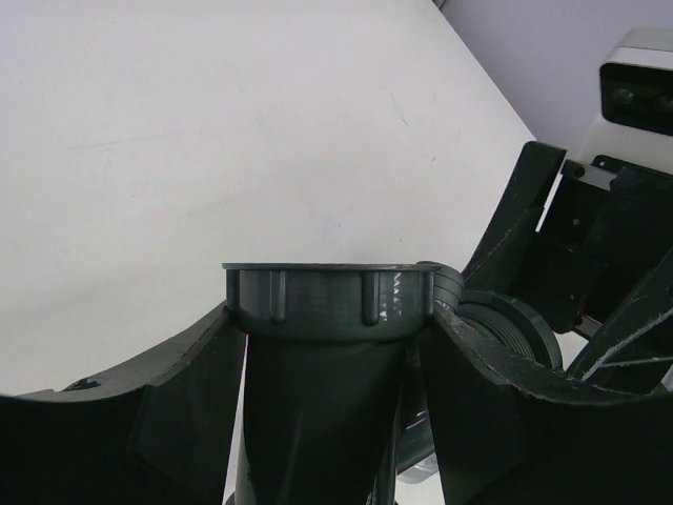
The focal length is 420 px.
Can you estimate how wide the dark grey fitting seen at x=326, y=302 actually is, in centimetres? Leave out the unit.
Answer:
1.9
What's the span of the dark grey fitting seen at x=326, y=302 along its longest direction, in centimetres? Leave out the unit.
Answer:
6.1
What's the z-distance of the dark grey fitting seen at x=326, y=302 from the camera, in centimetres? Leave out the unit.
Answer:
10.7
